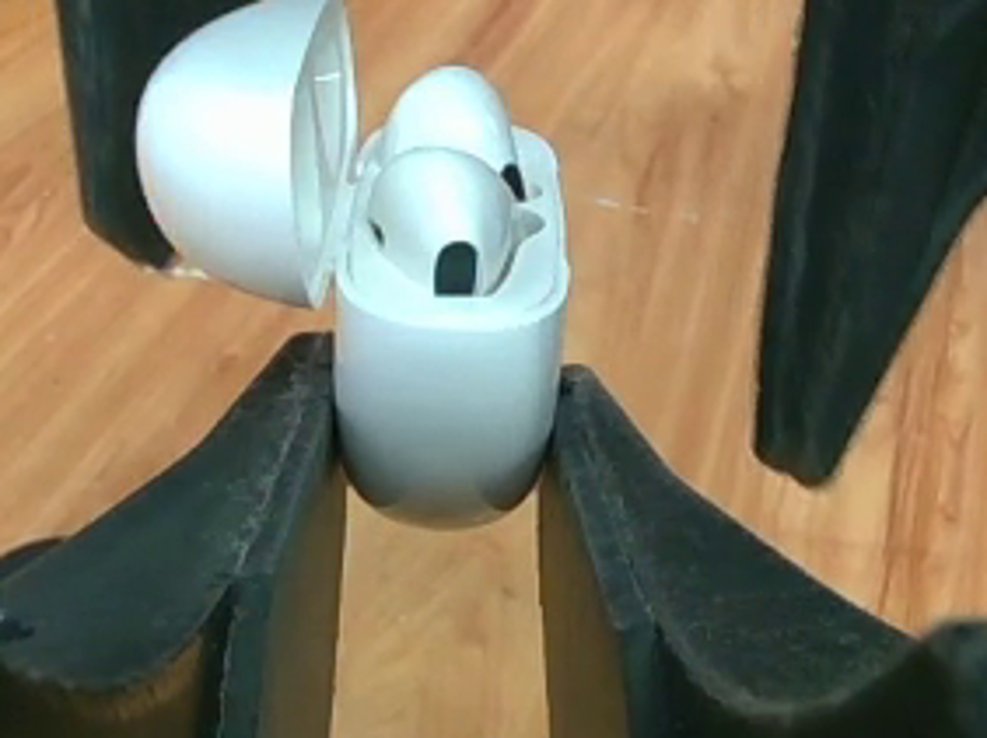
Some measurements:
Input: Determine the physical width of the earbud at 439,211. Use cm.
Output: 1.2
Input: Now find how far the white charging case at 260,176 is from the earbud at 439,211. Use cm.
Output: 1.6
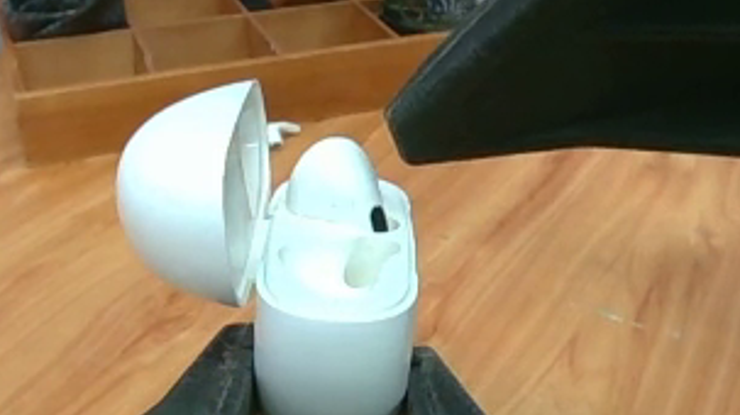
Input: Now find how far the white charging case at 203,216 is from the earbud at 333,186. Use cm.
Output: 2.2
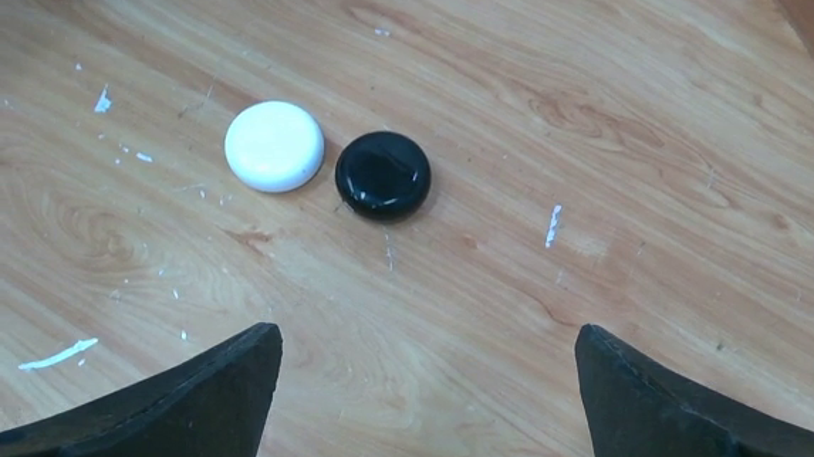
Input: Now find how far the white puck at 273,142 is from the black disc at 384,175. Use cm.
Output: 5.8
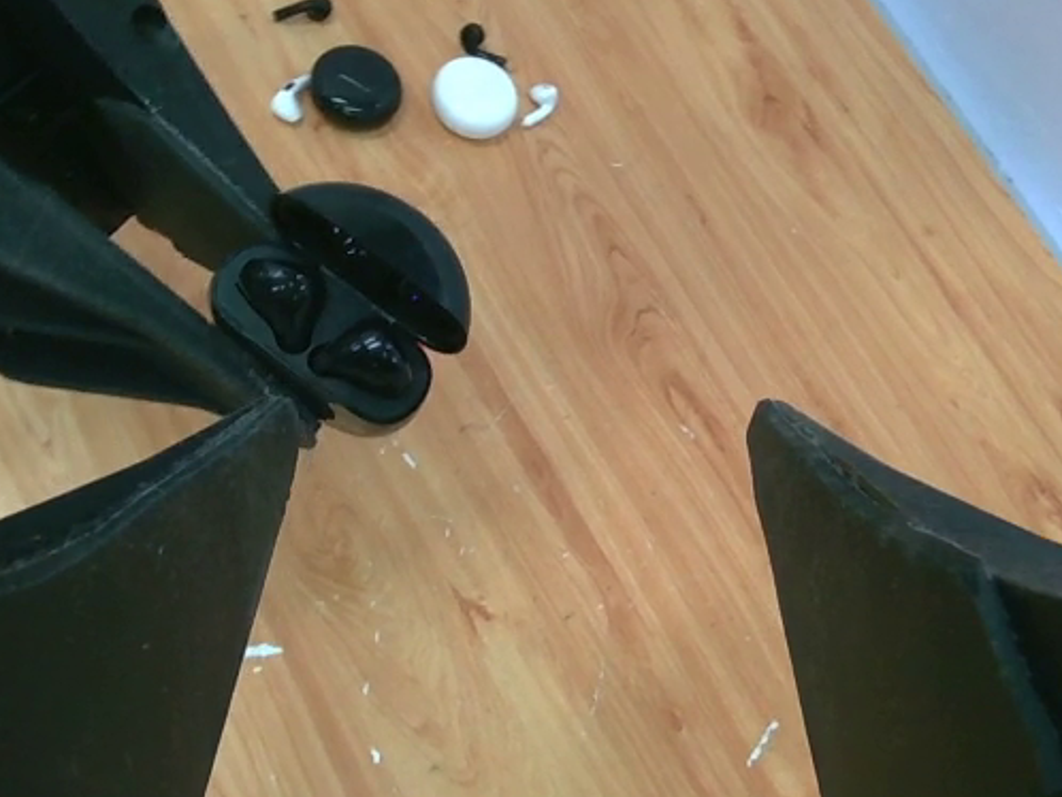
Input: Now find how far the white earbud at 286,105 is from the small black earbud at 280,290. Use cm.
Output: 30.4
